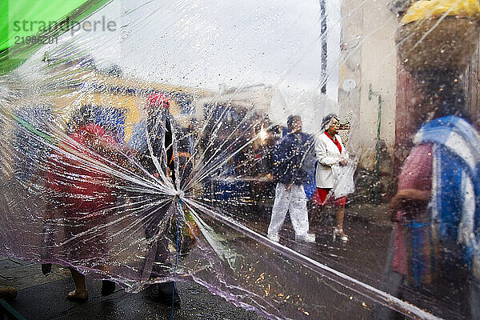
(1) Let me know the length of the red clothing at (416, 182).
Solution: I'd guess 69 cm.
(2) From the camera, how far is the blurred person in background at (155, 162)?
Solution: 373 cm.
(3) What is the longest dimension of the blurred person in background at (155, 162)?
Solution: close to 152 cm
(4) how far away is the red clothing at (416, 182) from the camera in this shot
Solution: Depth: 278 cm.
